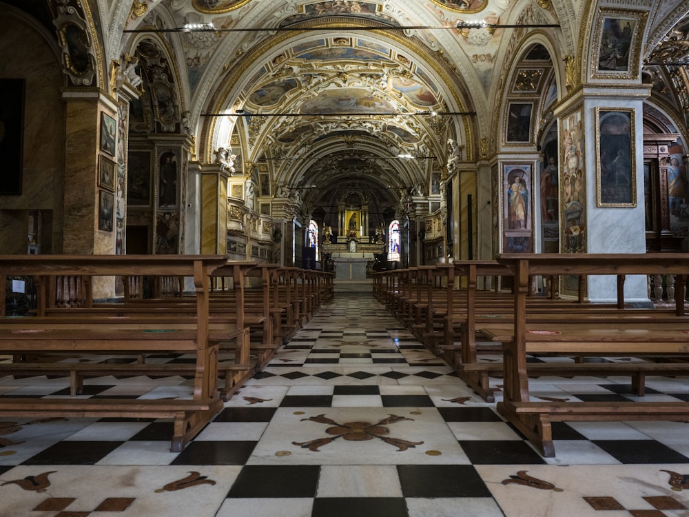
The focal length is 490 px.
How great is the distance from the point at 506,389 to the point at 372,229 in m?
37.2

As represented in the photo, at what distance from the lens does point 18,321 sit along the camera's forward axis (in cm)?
342

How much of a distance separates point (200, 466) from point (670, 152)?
61.5 feet

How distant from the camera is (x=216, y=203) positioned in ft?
46.0

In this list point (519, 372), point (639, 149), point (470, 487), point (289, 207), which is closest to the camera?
point (470, 487)

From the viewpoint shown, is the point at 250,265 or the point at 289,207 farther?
the point at 289,207

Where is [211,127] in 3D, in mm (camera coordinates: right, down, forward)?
(-3743, -3704, 13930)

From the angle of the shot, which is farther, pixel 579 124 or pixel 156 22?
pixel 156 22

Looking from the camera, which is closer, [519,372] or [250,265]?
[519,372]

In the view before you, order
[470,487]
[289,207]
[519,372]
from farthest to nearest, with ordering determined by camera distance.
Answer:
[289,207]
[519,372]
[470,487]

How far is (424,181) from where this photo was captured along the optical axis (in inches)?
1018

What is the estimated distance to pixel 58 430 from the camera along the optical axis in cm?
282

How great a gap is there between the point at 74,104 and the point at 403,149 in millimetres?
18889

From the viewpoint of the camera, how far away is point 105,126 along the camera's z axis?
8.00m

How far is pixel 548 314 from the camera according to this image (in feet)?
13.9

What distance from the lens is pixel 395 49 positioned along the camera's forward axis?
14.2 m

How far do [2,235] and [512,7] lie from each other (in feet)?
37.0

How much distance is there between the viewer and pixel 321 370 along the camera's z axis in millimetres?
4652

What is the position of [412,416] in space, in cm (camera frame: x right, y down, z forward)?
(43, 100, 312)

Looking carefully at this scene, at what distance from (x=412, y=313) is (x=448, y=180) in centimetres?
933

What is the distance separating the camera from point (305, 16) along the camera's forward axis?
1334 cm

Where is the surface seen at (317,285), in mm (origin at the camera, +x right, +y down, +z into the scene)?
(-797, 797, 14828)

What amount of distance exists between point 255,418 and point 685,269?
2.75 metres
